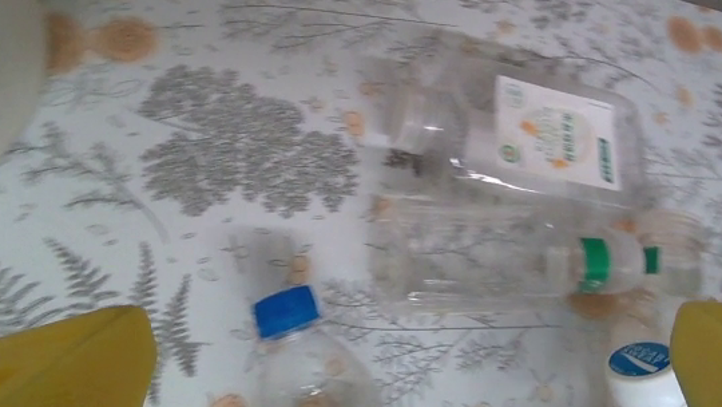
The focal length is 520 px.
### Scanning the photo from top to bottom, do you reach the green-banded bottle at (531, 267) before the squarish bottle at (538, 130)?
no

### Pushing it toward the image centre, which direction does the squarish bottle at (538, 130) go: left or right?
left

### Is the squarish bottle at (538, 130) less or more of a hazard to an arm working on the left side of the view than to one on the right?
less

